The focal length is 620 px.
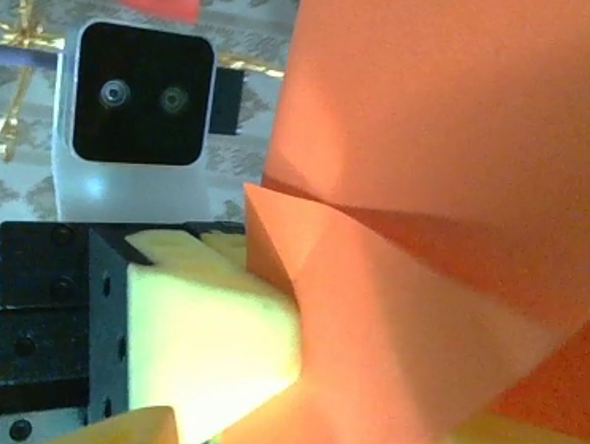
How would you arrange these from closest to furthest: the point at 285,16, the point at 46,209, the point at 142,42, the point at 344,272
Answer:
the point at 344,272 → the point at 142,42 → the point at 46,209 → the point at 285,16

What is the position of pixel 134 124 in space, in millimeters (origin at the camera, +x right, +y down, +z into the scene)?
(-49, -30, 190)

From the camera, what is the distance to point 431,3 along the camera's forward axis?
0.099 m

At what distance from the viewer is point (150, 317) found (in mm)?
129

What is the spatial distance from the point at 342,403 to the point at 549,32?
66mm

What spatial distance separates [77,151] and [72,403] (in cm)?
7.3

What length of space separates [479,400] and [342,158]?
4.9 centimetres

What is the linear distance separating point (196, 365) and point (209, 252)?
1.47 inches

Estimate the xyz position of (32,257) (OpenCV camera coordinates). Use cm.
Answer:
(-7.3, 1.0, 17.2)

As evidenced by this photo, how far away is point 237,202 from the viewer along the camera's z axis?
0.757 meters

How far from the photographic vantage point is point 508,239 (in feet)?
0.280

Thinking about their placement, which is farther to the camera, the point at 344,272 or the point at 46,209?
the point at 46,209

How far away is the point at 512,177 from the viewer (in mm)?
85

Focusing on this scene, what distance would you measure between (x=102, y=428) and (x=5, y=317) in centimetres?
10.0

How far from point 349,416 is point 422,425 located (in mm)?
17

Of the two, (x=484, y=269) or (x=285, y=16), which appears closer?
(x=484, y=269)

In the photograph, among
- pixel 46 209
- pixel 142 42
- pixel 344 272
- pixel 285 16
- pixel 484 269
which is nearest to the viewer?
pixel 484 269

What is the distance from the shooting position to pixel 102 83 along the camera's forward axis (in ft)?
0.597

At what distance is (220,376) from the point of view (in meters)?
0.124

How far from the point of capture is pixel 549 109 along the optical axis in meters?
0.082

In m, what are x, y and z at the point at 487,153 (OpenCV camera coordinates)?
(0.027, -0.010, 0.088)

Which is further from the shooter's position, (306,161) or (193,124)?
(193,124)

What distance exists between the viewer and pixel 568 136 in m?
0.080
